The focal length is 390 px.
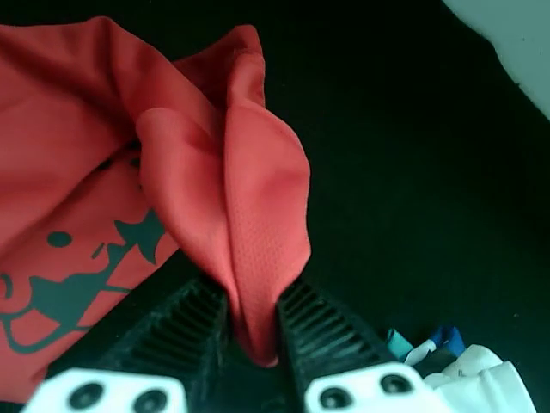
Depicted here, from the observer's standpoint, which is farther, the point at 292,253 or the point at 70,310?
the point at 70,310

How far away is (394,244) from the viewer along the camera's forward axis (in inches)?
11.61

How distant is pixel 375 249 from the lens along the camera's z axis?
0.946 ft

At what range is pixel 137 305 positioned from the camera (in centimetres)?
22.9

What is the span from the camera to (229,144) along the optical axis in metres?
0.119

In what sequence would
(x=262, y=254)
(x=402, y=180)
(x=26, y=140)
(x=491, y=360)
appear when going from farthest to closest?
1. (x=402, y=180)
2. (x=491, y=360)
3. (x=26, y=140)
4. (x=262, y=254)

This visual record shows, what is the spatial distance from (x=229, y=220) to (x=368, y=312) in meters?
0.202

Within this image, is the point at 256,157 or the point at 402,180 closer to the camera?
the point at 256,157

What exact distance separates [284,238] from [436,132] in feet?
0.825

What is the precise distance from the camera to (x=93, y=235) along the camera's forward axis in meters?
0.216

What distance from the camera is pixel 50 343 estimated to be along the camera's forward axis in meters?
0.199

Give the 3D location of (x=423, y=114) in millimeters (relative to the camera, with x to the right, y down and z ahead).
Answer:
(122, -70, 315)

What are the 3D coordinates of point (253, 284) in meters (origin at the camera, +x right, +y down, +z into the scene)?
(-0.005, 0.023, 0.108)

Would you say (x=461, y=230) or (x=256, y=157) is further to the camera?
(x=461, y=230)

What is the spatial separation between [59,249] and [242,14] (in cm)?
19.1

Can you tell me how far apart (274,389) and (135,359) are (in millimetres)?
193

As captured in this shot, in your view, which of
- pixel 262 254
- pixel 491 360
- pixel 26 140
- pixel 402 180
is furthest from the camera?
pixel 402 180

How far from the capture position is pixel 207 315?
9.9cm

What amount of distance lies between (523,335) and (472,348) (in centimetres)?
12.4

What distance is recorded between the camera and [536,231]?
13.60 inches

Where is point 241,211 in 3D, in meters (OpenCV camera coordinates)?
(-0.009, 0.003, 0.113)

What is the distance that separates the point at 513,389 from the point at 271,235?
0.179 metres

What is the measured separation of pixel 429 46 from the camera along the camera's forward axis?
323mm
